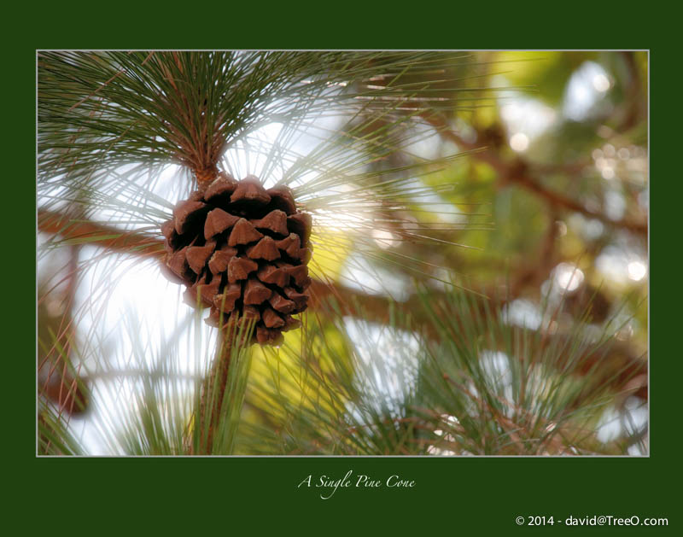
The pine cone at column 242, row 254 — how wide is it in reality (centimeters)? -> 8.8 centimeters.
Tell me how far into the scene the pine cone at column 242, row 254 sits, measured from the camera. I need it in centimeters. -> 59.5 centimeters.
